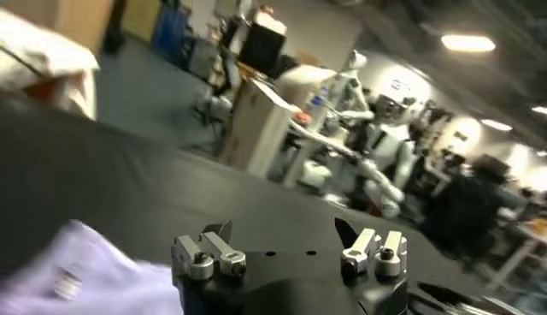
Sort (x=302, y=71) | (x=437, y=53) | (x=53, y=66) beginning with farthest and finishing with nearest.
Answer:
1. (x=437, y=53)
2. (x=302, y=71)
3. (x=53, y=66)

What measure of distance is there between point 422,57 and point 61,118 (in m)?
6.67

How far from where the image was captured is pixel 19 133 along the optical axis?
0.41 m

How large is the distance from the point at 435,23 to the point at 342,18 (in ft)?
6.01

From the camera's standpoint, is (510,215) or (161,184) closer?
(161,184)

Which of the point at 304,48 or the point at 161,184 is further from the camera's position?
the point at 304,48

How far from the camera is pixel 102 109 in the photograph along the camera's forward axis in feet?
8.19

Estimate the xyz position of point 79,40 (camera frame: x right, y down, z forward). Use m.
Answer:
(-1.351, -0.816, 1.936)

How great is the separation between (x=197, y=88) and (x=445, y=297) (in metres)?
5.03

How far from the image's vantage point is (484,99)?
18.116ft

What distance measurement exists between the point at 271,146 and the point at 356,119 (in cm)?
169.4

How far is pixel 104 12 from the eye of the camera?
2.07 meters

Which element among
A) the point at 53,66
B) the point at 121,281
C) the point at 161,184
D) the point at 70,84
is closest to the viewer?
the point at 121,281

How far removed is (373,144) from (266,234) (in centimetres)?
185.1

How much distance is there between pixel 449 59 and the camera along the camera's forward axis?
5.66 metres

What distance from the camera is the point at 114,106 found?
2676 millimetres

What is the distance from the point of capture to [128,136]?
0.56 meters

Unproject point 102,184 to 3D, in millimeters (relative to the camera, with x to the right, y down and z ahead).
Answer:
(-248, 38, 403)

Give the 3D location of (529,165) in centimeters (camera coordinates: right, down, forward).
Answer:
(457.4, 13.4, 496.9)

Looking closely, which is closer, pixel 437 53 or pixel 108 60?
pixel 108 60

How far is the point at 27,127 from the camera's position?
43.8 centimetres

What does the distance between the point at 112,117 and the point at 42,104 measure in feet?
7.21

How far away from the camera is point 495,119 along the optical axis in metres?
5.49
